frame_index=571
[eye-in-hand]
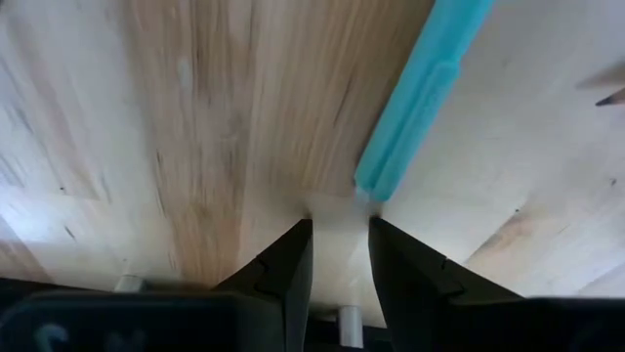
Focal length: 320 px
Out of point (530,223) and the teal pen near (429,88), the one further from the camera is point (530,223).
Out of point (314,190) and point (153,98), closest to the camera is point (153,98).
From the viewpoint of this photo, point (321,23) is 2.6 inches away.
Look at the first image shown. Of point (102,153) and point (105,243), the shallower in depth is point (102,153).
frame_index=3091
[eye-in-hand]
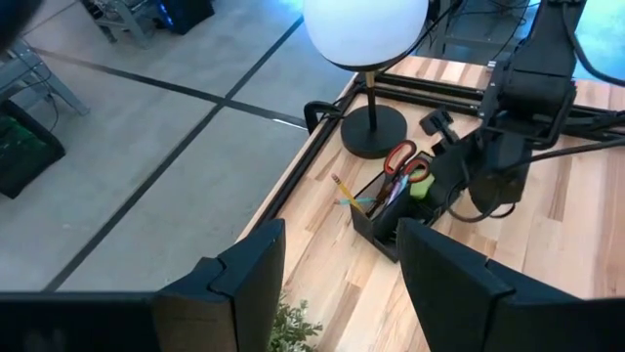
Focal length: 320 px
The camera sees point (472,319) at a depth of 2.5 inches.
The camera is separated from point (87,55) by 125.0 inches.
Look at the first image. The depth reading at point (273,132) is 3.4 inches.
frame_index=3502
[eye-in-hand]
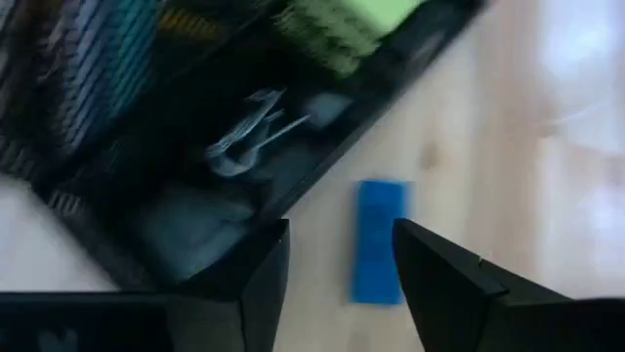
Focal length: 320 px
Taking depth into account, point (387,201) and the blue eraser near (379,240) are 0.6 inches apart.
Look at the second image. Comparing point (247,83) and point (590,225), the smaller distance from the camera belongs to point (590,225).
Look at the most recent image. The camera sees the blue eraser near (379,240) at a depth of 5.0 inches.
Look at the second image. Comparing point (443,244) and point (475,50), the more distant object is point (475,50).
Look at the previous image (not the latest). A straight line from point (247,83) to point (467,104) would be 77.3 inches long.
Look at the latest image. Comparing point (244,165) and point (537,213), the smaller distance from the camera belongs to point (244,165).
